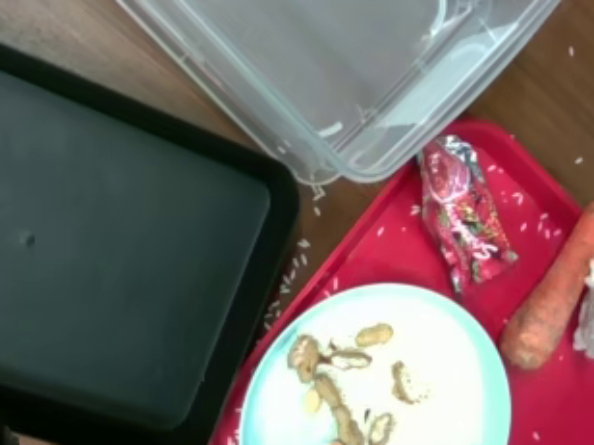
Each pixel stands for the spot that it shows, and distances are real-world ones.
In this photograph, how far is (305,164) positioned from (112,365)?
0.549ft

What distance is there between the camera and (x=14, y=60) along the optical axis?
0.351 m

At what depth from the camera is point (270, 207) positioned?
39.1cm

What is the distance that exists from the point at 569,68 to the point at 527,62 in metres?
0.035

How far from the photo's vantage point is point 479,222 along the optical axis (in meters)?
0.421

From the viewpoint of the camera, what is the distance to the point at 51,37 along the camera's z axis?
364mm

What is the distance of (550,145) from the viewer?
441mm

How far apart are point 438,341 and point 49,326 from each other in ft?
0.791

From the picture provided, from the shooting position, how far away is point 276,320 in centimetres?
39.9

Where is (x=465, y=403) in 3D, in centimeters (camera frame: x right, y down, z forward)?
(11.5, 12.3, 41.6)

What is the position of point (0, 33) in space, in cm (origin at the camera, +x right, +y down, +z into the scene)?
(-16.4, -10.5, 35.8)

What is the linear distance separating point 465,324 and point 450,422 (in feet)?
0.230

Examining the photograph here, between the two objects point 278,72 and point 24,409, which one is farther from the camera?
point 278,72

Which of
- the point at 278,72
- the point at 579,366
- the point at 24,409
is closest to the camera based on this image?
the point at 24,409

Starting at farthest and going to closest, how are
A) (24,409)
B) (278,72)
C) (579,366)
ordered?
(579,366) → (278,72) → (24,409)

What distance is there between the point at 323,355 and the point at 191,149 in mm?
152

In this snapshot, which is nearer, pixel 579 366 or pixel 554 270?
pixel 554 270

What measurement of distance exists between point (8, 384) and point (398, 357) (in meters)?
0.235

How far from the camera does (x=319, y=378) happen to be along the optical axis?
396 millimetres

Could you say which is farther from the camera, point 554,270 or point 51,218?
point 554,270

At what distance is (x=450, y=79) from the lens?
0.340m

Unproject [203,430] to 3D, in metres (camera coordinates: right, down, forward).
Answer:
(-0.055, 0.124, 0.371)

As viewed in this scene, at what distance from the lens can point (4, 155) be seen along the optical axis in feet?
1.174
